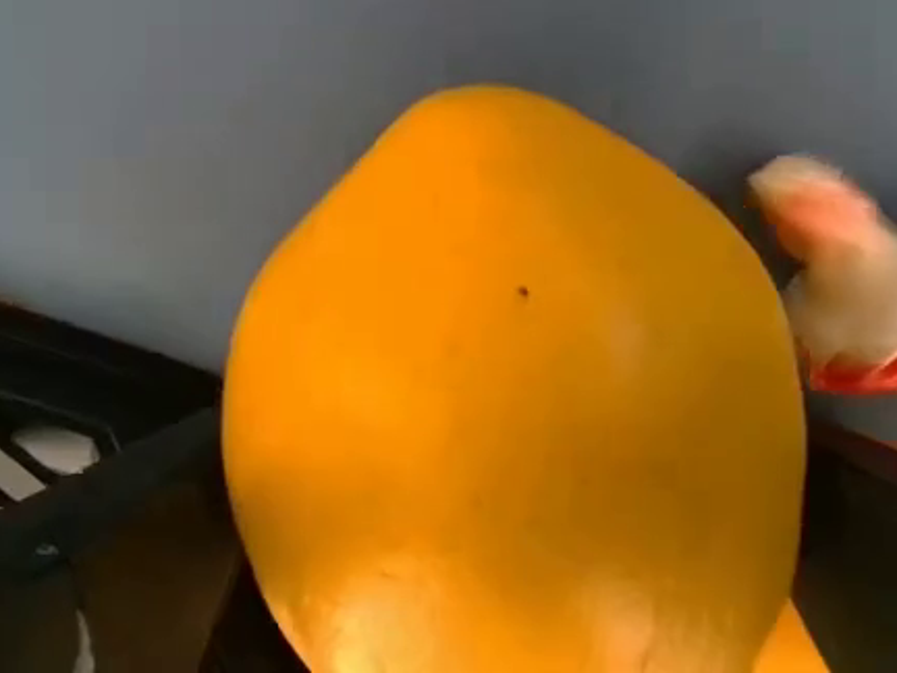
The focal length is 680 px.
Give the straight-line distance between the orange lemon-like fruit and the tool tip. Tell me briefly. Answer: roughly 5 centimeters
